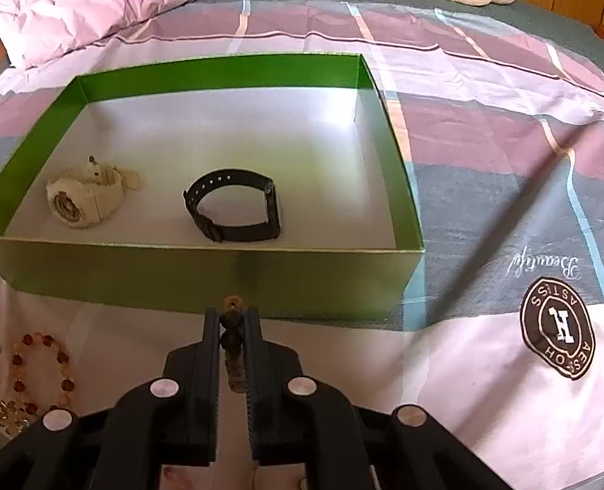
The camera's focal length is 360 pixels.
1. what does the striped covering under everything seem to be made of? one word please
fabric
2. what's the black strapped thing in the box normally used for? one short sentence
it's worn on the wrist to tell the time.
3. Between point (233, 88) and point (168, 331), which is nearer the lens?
Point (168, 331)
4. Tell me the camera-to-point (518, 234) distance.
About 22.9 centimetres
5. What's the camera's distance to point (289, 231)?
About 24.7 centimetres
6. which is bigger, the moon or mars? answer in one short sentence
mars is bigger than the moon.
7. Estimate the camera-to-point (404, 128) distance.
About 32.4 centimetres
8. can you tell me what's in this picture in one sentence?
a black gripper is in front of an open green box with a white inside that holds two wristwatches, and a beaded bracelet lies nearby on the patterned bedding.
